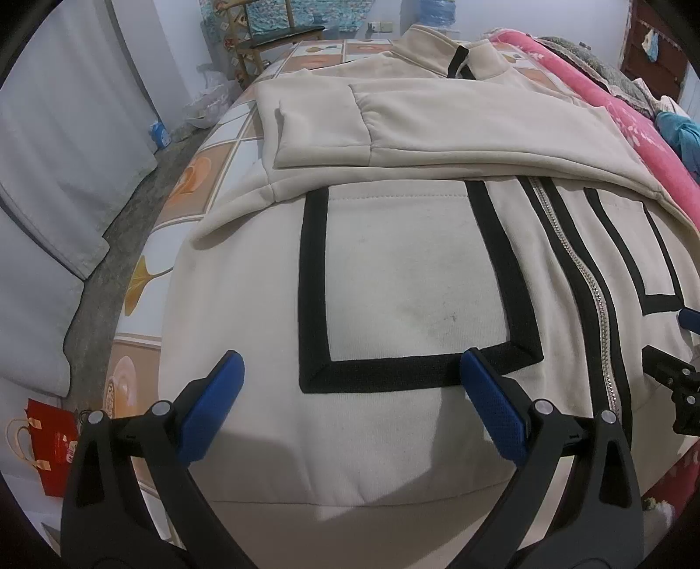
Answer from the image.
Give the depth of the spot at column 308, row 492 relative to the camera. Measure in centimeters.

~8.8 cm

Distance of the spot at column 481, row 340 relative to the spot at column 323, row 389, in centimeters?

~7.7 cm

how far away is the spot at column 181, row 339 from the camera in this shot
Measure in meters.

~0.123 m

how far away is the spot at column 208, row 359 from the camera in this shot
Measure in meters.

~0.120 m

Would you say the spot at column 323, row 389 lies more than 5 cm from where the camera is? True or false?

true

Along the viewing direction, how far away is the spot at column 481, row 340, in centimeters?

~11.5 cm

